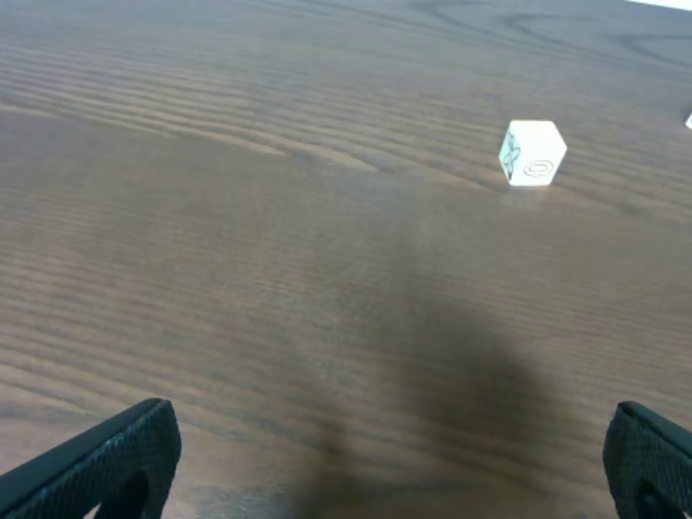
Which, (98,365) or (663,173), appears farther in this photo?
(663,173)

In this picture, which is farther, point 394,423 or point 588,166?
point 588,166

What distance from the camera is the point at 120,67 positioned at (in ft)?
1.226

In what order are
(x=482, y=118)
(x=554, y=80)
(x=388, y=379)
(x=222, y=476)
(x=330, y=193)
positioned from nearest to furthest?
(x=222, y=476) → (x=388, y=379) → (x=330, y=193) → (x=482, y=118) → (x=554, y=80)

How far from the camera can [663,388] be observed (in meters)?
0.217

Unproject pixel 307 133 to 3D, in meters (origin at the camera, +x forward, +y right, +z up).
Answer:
(0.331, -0.026, 0.088)

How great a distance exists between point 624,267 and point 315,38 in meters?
0.312

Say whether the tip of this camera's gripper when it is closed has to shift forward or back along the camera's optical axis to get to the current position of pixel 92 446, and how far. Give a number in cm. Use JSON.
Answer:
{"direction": "back", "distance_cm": 2.0}

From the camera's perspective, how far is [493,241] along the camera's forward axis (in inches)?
10.76

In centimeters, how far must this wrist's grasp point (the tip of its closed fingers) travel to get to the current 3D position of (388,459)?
11.7

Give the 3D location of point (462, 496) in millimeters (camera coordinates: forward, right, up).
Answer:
(189, 48, -98)

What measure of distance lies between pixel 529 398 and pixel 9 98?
0.389m

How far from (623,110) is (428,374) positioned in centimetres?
29.0

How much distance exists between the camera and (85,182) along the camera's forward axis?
0.976 ft

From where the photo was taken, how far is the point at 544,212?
0.946ft

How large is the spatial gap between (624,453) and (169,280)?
0.225m

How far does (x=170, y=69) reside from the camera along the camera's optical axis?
1.225 ft

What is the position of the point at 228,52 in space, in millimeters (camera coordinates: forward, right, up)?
(392, -95, 169)

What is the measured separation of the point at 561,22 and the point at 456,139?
9.25 inches

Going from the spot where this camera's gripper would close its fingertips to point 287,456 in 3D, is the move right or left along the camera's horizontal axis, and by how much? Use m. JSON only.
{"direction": "left", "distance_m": 0.032}

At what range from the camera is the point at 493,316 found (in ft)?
0.794

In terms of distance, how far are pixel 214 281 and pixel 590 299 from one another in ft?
0.674

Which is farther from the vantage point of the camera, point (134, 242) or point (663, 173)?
point (663, 173)

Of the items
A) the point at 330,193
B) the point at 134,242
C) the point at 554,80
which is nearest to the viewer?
the point at 134,242

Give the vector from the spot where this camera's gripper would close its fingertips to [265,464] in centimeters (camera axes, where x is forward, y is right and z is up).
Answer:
(10.4, -4.1, -5.2)

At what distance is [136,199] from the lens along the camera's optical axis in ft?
0.948

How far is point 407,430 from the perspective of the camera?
20.7 cm
